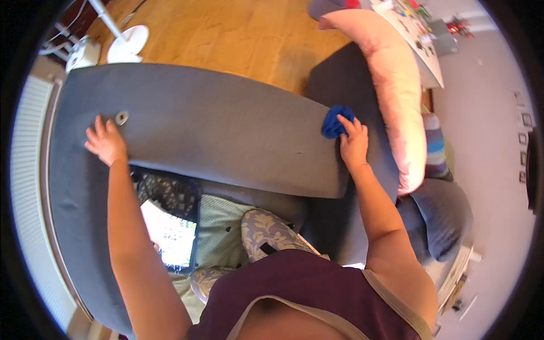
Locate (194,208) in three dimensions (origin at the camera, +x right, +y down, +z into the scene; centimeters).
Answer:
(-27.3, 12.0, 53.0)

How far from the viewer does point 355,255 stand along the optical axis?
19.76 inches

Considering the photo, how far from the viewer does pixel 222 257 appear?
59.8cm

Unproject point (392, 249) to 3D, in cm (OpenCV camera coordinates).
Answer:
(21.5, 14.3, 24.4)

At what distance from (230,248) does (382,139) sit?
2.280 ft

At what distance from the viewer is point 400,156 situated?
440mm

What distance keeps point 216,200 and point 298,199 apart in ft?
0.985

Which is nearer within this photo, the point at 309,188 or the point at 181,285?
the point at 309,188

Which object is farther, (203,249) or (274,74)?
(274,74)

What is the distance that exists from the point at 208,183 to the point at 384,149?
61.3cm

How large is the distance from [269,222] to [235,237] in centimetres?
16.3

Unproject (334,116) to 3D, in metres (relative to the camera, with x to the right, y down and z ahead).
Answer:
(0.151, -0.143, 0.414)

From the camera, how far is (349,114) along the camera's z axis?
0.404m

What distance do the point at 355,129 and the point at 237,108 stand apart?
0.284 m

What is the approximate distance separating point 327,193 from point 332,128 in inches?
6.77

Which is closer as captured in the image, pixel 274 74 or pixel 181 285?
pixel 181 285

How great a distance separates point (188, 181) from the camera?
51.3cm

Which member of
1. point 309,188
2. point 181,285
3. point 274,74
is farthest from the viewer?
point 274,74

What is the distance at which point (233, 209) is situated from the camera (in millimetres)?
622

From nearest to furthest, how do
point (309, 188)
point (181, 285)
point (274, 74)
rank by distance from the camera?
1. point (309, 188)
2. point (181, 285)
3. point (274, 74)

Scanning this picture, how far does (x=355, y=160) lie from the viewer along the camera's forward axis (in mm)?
388

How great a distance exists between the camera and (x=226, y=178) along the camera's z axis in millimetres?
398

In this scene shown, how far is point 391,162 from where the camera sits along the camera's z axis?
525 millimetres
